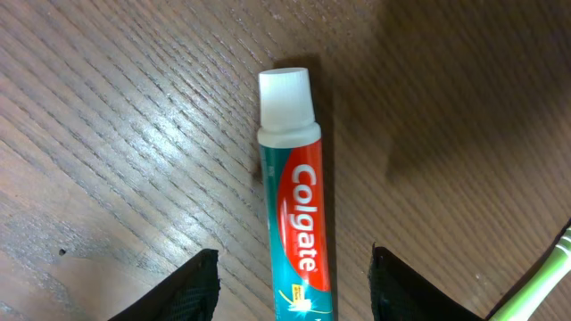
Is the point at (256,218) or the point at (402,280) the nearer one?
The point at (402,280).
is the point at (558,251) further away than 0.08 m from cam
Yes.
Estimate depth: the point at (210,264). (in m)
Roughly 0.09 m.
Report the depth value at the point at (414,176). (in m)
Roughly 0.12 m.
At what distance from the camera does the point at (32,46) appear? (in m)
Roughly 0.10 m.
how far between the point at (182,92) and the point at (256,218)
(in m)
Roughly 0.06 m.
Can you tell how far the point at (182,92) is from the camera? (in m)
Roughly 0.11 m.
